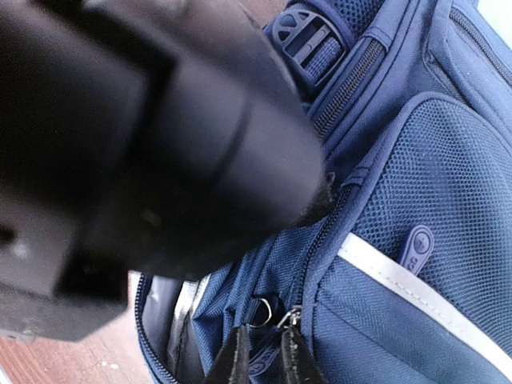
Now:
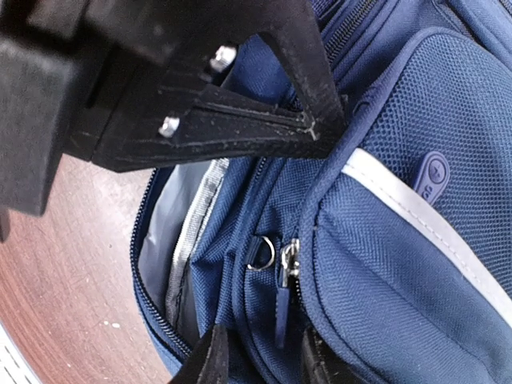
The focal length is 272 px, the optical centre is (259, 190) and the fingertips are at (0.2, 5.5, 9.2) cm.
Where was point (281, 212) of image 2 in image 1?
[277, 274]
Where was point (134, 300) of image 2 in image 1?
[132, 344]
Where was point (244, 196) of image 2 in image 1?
[242, 259]
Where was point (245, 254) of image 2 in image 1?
[244, 313]
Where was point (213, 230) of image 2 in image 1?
[214, 290]
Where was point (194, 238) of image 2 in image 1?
[193, 294]
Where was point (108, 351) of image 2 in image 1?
out of view
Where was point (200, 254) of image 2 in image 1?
[201, 311]
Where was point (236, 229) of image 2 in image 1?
[234, 288]
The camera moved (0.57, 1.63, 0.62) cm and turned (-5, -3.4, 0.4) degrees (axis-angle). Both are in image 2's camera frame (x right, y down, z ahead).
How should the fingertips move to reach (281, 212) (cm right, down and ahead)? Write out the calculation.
Same point in image 1: (277, 274)
Lens distortion: too large to triangulate
Depth: about 10.1 cm
Right of the camera = (x - centre x) * depth / focal length = (281 - 259) * 10.1 / 272 = 0.8 cm
Down from the camera = (y - centre y) * depth / focal length = (212 - 190) * 10.1 / 272 = 0.8 cm
Offset = (right, down, depth) - fingertips = (0.8, 0.8, 10.1) - (0.2, 5.5, 9.2) = (0.6, -4.7, 0.9) cm
Between the fingers? no
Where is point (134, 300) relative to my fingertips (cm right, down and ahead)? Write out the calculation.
Same point in image 1: (132, 344)
Lens distortion: too large to triangulate
Depth: about 13.5 cm
Right of the camera: about -7.2 cm
Down from the camera: about 6.3 cm
Offset = (right, down, depth) - fingertips = (-7.2, 6.3, 13.5) - (0.2, 5.5, 9.2) = (-7.4, 0.8, 4.3) cm
Between the fingers? no
